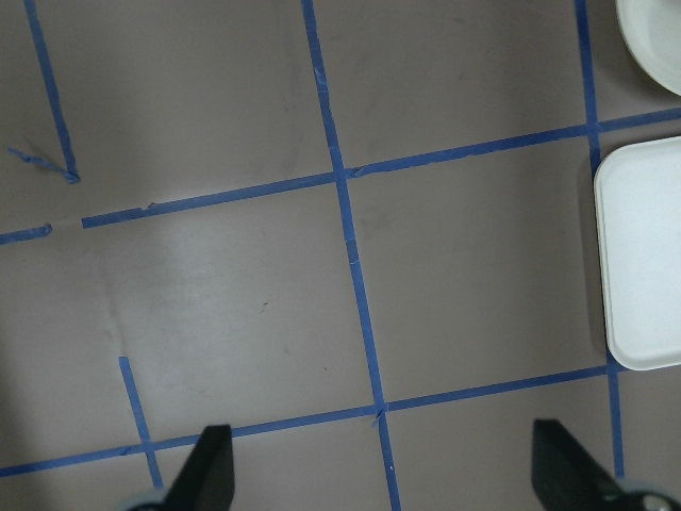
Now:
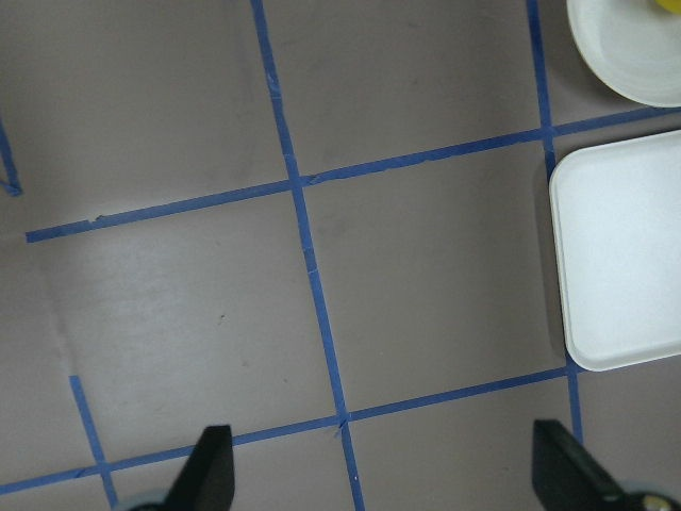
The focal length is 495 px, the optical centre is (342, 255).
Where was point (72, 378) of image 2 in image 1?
[122, 359]
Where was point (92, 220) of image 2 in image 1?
[144, 208]
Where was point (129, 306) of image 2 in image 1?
[177, 291]
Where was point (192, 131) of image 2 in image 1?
[241, 123]
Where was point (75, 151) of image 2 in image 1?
[130, 142]
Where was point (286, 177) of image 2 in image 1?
[331, 169]
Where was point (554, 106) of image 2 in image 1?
[601, 102]
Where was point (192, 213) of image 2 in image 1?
[239, 203]
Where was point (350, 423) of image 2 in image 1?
[387, 413]
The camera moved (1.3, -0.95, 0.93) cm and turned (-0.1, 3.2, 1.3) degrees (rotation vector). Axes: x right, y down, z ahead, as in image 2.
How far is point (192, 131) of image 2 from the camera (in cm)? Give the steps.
Same point in image 1: (241, 123)
Lens distortion: small
With the camera's turn undone = (241, 123) rotated by (0.1, -3.2, -1.3) degrees = (209, 123)
Disparity in x = 209 − 192 = 17 px
Pixels from centre = 209 − 342 = -133 px
Depth = (focal length × move right − pixels from centre × move ahead) ÷ disparity = (495 × 1.3 − (-133) × 0.93) ÷ 17 = (643.5 − (-123.69)) ÷ 17 = 767.19 ÷ 17 = 45.1 cm
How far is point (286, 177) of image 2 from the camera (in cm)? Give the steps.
Same point in image 1: (331, 169)
Lens distortion: small
With the camera's turn undone = (331, 169) rotated by (0.1, -3.2, -1.3) degrees = (301, 168)
Disparity in x = 301 − 286 = 15 px
Pixels from centre = 301 − 342 = -41 px
Depth = (focal length × move right − pixels from centre × move ahead) ÷ disparity = (495 × 1.3 − (-41) × 0.93) ÷ 15 = (643.5 − (-38.13)) ÷ 15 = 681.63 ÷ 15 = 45.4 cm
